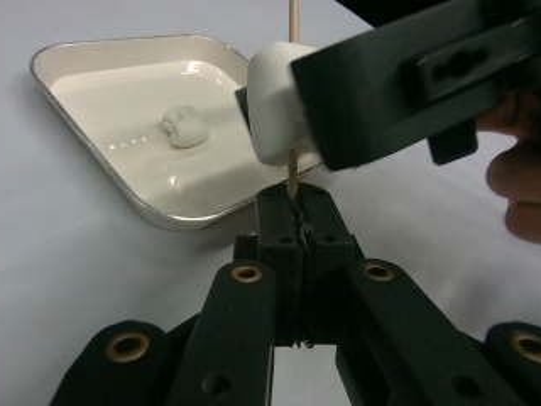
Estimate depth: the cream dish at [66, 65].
22.0 centimetres

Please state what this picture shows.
A black gripper holds a thin wooden stick that passes through a soft-looking white piece, beside a white tray containing a smaller white piece.

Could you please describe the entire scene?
A black mechanical gripper in the foreground grasps a thin wooden stick, while a second black device, with a person's fingers visible near it, is positioned at a white piece on the stick. To the left, a shallow white tray with a metallic-looking rim holds another small white piece. The surface beneath is pale and plain.

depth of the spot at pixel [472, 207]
29.9 centimetres

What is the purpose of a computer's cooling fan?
It moves air to carry heat away from the computer's components.

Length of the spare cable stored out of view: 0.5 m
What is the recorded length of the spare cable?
0.5 m

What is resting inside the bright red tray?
The tray is white, and it holds a small white object.

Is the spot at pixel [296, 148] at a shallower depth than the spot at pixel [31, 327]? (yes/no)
Yes

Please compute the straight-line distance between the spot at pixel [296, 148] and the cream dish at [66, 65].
19.2 centimetres

